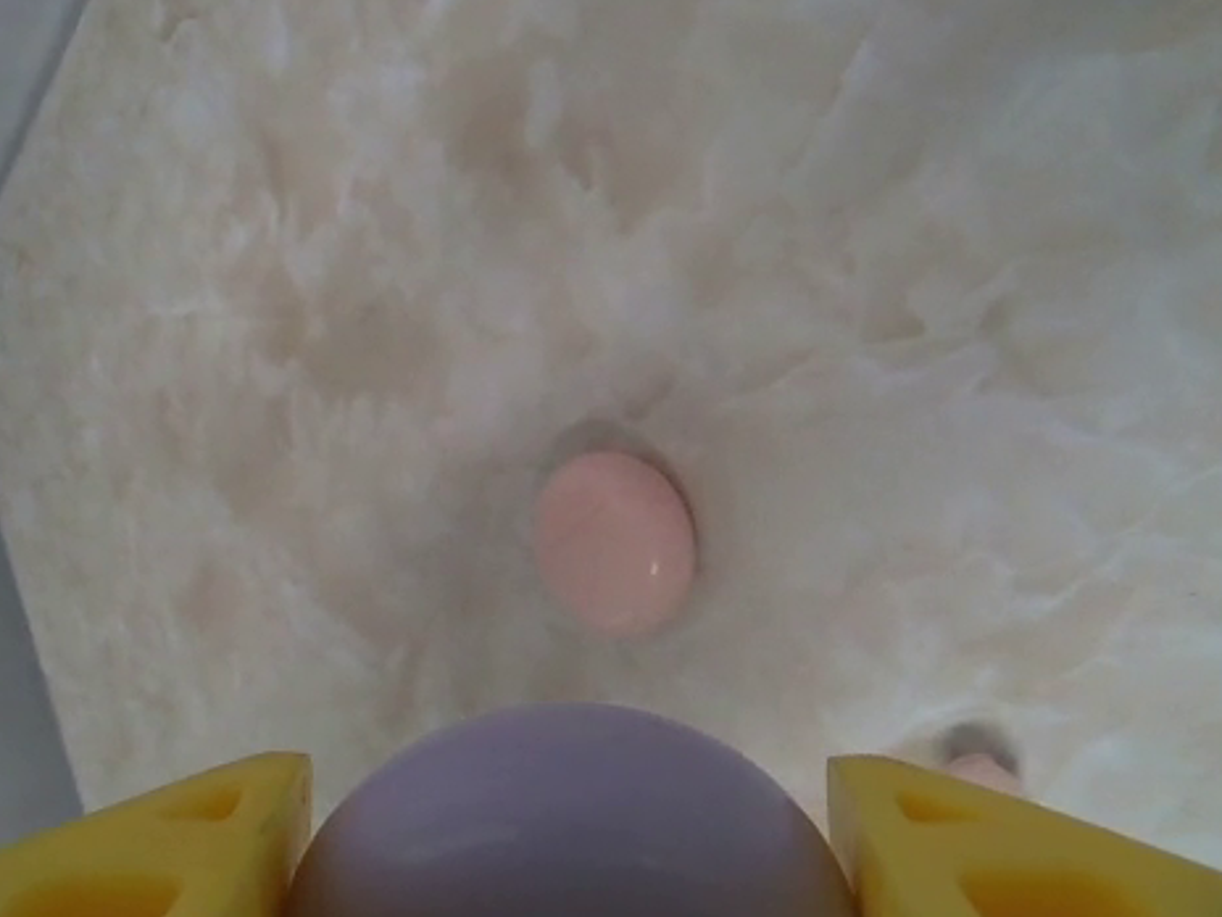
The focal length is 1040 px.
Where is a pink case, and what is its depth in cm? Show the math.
Position in the image: (614, 538)
Edges: (614, 451), (614, 636)
Apparent size = 636 − 451 = 185 px
Physical size ≈ 4.9 cm
Distance from the camera = focal length × physical size ÷ apparent size = 1040 × 4.9 ÷ 185 = 27.5 cm
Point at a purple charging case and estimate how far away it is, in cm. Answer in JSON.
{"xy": [567, 881], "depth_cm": 7.5}
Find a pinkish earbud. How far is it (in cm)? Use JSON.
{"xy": [983, 757], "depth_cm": 22.3}
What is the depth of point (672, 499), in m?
0.264
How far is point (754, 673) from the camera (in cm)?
26.4
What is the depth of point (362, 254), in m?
0.356
